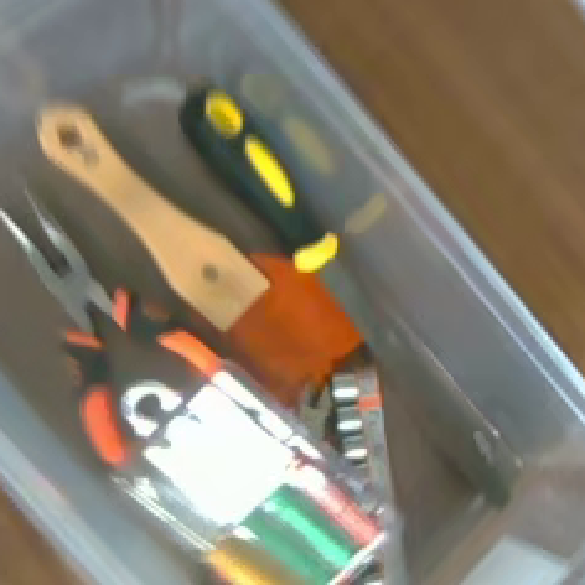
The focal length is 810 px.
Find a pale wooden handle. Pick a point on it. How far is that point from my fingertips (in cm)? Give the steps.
Where the fingertips would meet: pixel (375, 575), depth ≈ 9.5 cm
Pale wooden handle: pixel (216, 281), depth ≈ 38.2 cm
Forward = object depth - fingertip depth = 38.2 - 9.5 = 28.7 cm
Right of the fingertips ≈ -7.6 cm
Down from the fingertips ≈ -3.4 cm
Distance = sqrt(forward^2 + right^2 + down^2) = sqrt(28.7^2 + (-7.6)^2 + (-3.4)^2) = 29.9 cm
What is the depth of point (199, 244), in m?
0.381
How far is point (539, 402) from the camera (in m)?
0.362
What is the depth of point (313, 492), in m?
0.350
